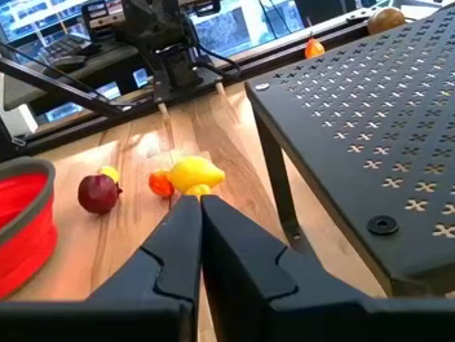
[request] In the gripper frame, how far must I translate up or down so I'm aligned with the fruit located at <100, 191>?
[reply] down: 172 mm
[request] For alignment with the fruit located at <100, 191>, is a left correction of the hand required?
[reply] yes
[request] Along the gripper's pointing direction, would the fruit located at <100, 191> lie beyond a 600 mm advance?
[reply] no
